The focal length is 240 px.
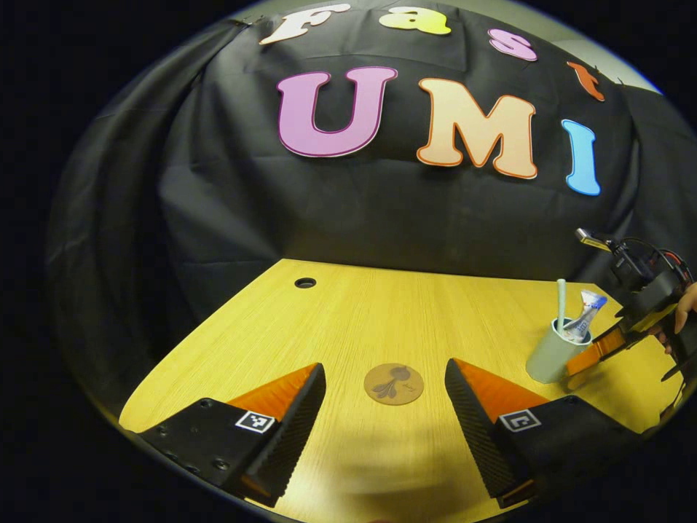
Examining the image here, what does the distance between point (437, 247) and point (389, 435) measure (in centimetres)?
51.7

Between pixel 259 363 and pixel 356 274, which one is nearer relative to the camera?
pixel 259 363

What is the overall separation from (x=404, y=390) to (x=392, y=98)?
2.189ft

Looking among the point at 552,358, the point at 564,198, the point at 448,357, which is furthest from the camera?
the point at 564,198

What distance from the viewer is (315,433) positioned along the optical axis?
0.194m

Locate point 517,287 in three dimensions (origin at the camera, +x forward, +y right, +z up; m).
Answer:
(0.507, 0.454, -0.080)

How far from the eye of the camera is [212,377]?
25.7 cm

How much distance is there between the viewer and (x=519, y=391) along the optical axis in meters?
0.077

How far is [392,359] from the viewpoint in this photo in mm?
310

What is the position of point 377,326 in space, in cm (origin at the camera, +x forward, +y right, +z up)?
(38.9, 4.8, -12.9)

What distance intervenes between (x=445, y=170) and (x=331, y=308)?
1.464ft

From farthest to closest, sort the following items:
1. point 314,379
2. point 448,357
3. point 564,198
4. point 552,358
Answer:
point 564,198, point 448,357, point 552,358, point 314,379

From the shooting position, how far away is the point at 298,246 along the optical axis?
64.9cm

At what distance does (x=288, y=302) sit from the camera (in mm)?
463

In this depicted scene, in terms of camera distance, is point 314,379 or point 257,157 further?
point 257,157

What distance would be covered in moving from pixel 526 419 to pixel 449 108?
64.4 cm

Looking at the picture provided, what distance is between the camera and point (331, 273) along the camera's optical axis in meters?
0.596

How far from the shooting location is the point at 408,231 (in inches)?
22.82

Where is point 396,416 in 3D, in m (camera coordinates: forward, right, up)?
(0.214, 0.047, -0.208)

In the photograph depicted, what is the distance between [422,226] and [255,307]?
450 mm

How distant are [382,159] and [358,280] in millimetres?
338

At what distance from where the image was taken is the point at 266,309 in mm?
436

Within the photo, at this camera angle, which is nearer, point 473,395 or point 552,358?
point 473,395
